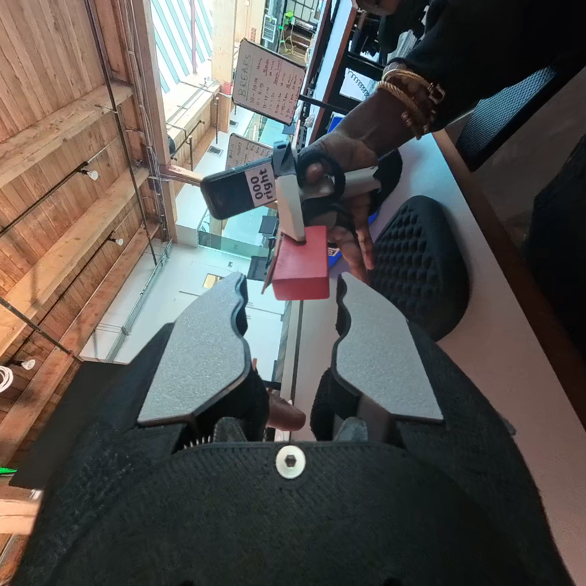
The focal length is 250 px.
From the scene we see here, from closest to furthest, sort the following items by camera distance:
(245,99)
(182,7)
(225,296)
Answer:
1. (225,296)
2. (245,99)
3. (182,7)

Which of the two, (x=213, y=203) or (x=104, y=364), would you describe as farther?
(x=104, y=364)

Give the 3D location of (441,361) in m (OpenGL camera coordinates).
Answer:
(0.046, -0.021, -0.075)

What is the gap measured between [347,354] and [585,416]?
0.15 meters

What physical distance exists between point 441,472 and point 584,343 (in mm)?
173

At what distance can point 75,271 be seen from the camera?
3704 mm

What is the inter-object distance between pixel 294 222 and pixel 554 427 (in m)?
0.18

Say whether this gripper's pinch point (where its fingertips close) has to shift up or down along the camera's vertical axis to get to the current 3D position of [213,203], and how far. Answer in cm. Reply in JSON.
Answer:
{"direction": "up", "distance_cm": 8.5}

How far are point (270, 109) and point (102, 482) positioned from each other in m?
1.60

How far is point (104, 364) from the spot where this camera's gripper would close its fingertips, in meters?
0.80

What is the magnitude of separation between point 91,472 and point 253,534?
0.04m

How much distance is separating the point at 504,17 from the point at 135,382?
1.167 feet

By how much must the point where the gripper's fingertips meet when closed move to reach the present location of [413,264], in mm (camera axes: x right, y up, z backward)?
(123, 19, -106)

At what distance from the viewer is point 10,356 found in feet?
9.76

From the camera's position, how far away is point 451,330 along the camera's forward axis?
211 mm

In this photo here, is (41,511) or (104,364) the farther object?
(104,364)

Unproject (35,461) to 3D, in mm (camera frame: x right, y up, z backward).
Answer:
(-596, -391, -570)

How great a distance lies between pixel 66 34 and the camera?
267.7 centimetres

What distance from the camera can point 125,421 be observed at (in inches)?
2.38

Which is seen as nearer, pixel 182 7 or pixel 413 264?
pixel 413 264

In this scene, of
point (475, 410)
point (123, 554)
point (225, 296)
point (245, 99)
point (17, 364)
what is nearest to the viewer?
point (123, 554)

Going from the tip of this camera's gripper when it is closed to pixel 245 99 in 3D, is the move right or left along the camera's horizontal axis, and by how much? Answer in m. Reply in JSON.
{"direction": "left", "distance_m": 0.242}

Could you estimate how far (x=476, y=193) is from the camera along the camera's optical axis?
24.0 centimetres

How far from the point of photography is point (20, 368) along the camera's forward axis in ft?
10.32

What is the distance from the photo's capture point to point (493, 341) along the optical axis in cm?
17.4

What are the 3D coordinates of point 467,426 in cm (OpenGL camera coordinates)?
(4.2, -3.2, -5.9)

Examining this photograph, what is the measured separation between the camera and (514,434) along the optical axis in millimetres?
148
